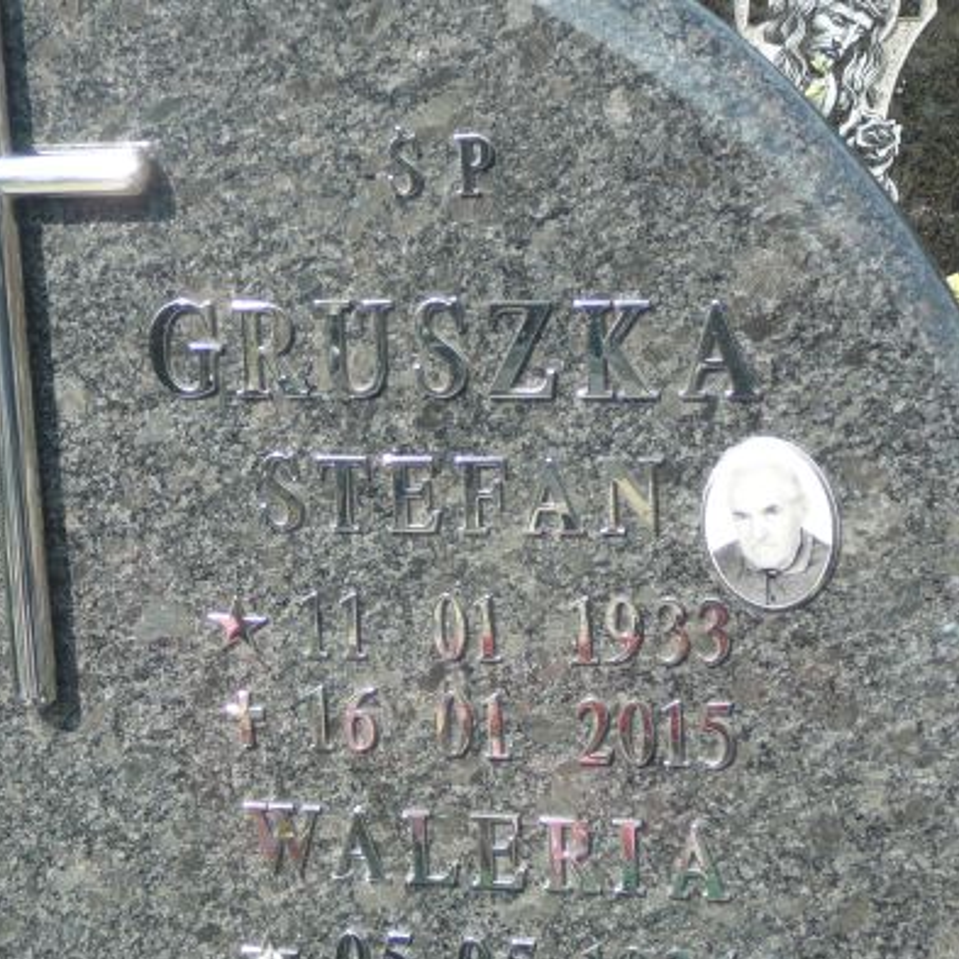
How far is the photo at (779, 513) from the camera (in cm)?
177.2
